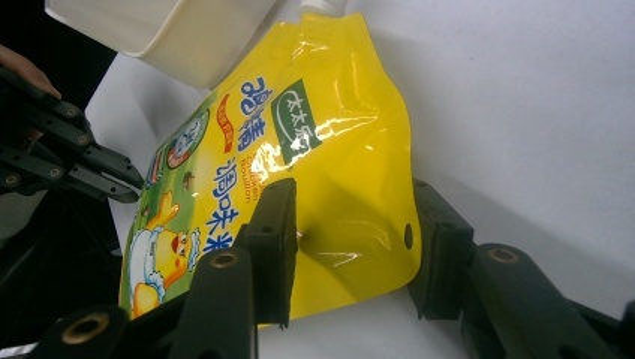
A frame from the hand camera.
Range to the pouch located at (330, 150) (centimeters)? About 10.7 centimeters.
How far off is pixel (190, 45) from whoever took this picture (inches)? About 7.4 inches.
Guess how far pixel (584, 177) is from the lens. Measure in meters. About 0.088 meters.
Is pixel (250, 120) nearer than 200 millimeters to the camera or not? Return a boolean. True
